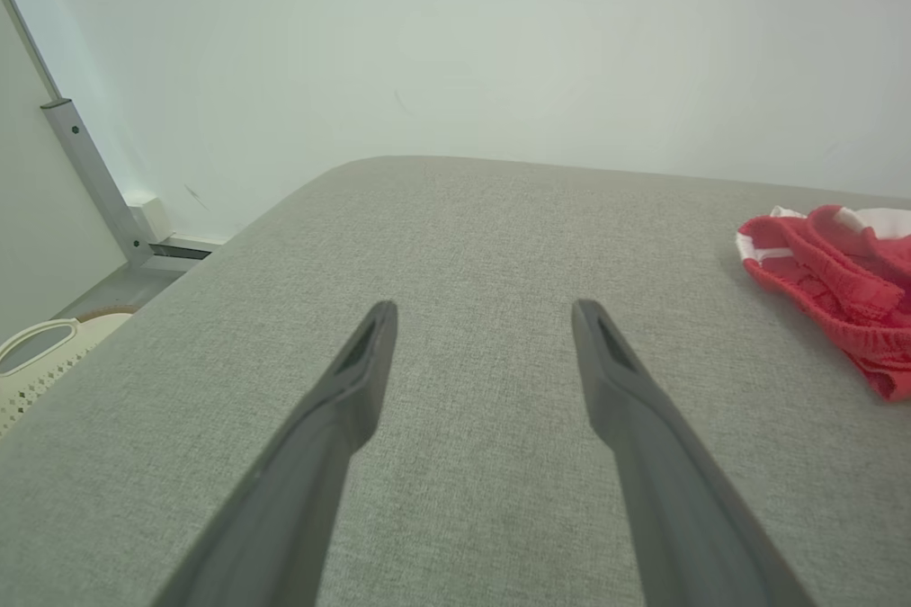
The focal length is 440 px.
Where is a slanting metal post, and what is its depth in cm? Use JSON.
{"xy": [60, 111], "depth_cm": 69.5}
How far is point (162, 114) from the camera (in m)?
0.760
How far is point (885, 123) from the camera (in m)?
0.519
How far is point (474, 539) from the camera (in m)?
0.181
